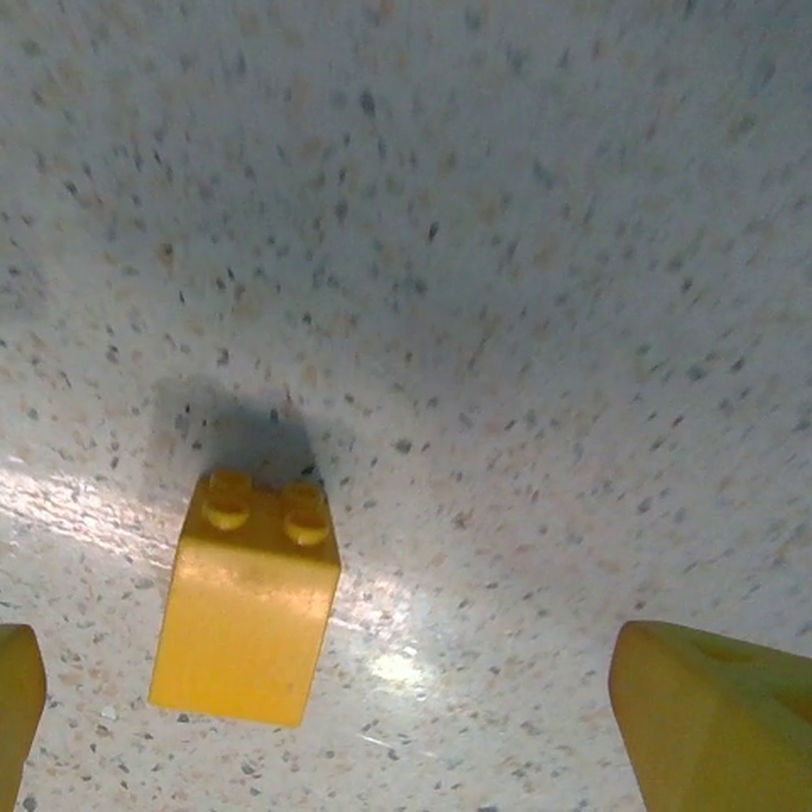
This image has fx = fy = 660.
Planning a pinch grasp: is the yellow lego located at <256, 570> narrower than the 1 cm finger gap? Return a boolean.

False

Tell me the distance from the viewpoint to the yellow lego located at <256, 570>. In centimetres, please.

12.5

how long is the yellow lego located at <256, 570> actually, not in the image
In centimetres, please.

4.7

